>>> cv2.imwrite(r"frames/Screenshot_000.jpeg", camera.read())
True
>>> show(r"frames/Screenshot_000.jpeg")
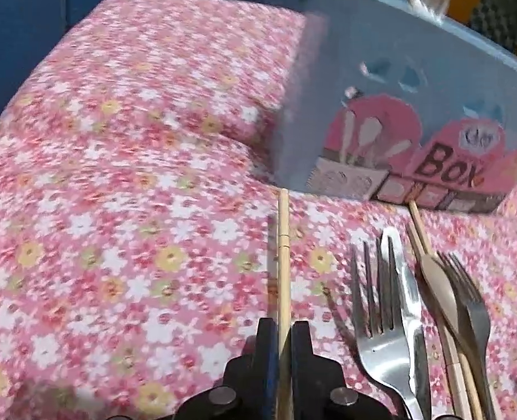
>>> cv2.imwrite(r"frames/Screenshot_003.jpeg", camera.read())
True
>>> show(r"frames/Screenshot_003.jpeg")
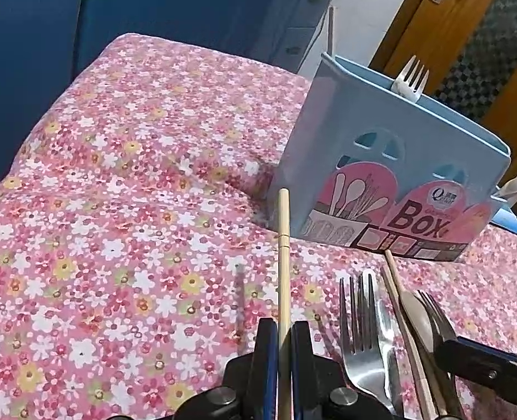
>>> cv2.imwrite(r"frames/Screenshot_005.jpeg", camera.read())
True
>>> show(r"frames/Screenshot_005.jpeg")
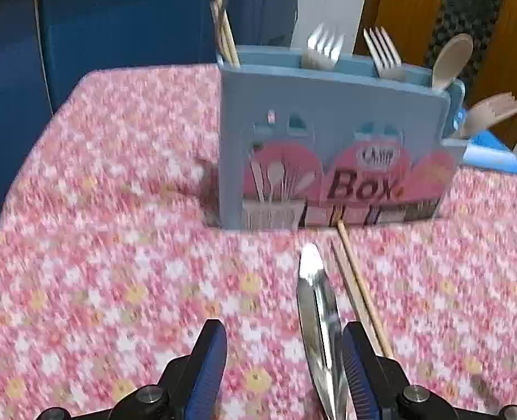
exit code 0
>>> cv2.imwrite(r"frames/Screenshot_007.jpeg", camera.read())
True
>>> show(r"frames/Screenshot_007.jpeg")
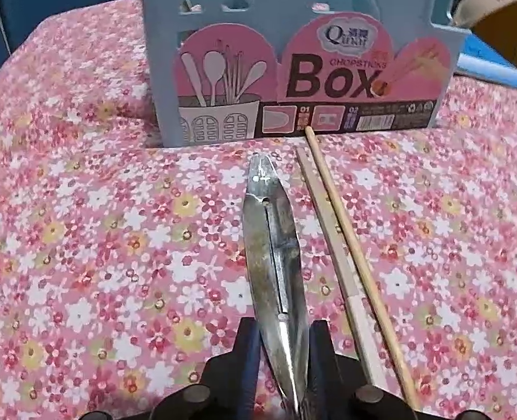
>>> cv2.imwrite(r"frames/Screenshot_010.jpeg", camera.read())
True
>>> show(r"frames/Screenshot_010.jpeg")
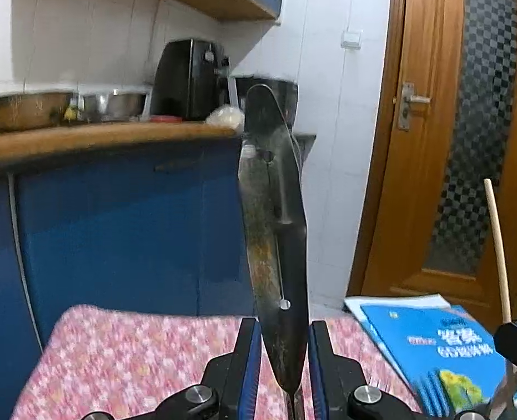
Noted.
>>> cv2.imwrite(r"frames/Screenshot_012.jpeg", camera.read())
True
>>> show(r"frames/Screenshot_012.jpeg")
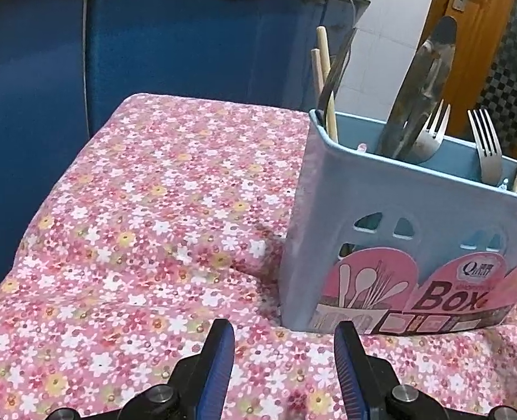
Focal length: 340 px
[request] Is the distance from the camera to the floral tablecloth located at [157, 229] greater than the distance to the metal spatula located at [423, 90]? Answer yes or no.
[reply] Yes
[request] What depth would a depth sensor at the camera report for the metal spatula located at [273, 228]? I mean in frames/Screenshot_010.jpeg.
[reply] 10.3 cm
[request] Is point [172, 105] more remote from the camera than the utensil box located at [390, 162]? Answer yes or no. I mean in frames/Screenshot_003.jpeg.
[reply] Yes
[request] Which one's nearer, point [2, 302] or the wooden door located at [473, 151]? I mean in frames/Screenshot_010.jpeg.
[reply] Point [2, 302]
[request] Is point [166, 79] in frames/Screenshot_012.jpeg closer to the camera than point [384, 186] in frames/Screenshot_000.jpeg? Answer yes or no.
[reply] No
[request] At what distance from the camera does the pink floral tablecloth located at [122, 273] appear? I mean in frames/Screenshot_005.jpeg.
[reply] 20.2 cm
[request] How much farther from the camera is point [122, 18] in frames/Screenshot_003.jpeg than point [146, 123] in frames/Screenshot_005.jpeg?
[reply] 15.7 cm
